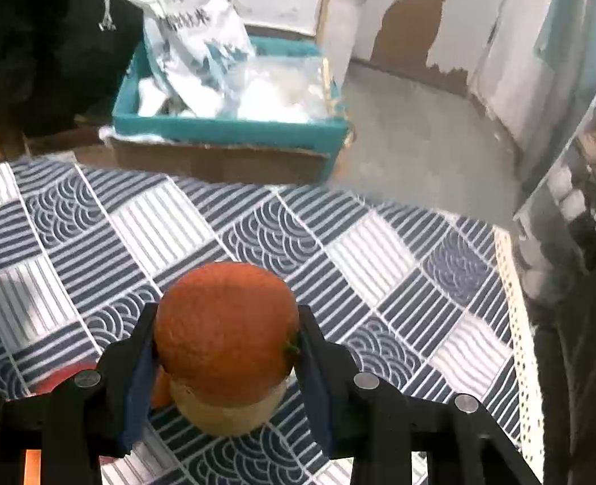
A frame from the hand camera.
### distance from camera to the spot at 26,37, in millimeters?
Its depth is about 382mm.

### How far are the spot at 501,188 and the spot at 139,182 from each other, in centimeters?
Roughly 130.7cm.

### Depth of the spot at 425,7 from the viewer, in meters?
1.249m, roughly.

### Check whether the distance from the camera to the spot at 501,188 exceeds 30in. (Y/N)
Y.

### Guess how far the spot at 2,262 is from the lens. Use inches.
It's roughly 9.2in from the lens.

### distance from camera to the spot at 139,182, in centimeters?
The depth is 31.7cm.

